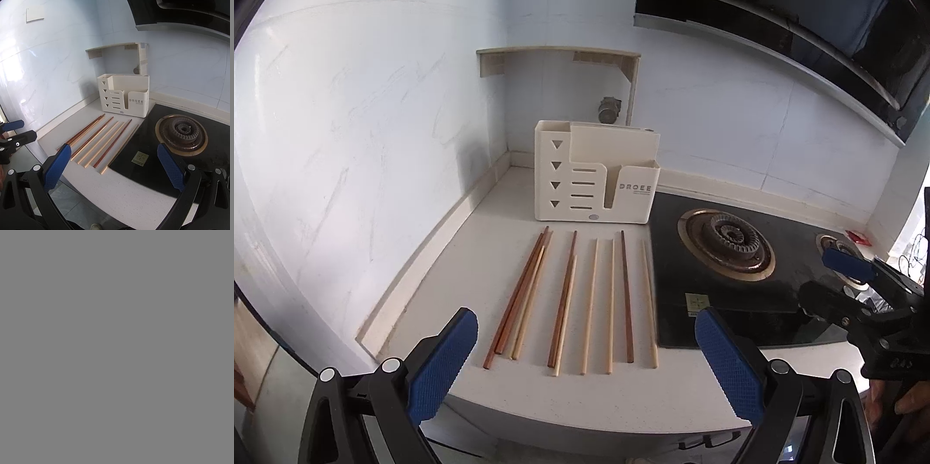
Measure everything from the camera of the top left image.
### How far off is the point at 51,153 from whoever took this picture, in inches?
Roughly 13.1 in.

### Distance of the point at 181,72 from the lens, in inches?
15.9 in or so.

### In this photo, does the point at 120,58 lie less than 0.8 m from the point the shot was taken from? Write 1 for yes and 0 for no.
1

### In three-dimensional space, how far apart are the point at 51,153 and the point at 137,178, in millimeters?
310 mm or so.

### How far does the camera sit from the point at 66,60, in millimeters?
That's 406 mm.

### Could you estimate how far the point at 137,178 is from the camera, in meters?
It's 0.236 m away.

